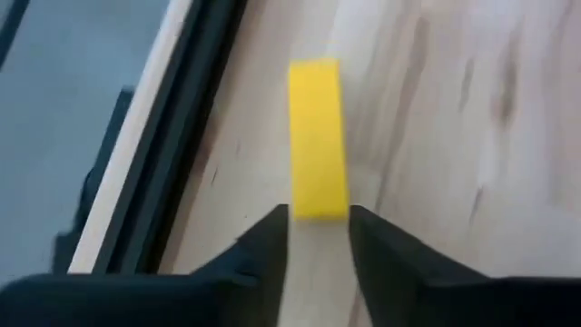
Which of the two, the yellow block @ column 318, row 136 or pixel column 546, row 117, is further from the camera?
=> Pixel column 546, row 117 is farther.
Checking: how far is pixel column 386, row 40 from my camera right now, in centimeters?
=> Depth: 14.6 centimeters.
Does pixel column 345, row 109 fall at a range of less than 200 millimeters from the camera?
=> yes
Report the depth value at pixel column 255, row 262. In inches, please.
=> About 2.5 inches.
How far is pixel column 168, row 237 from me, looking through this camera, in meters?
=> Estimated at 0.140 meters.
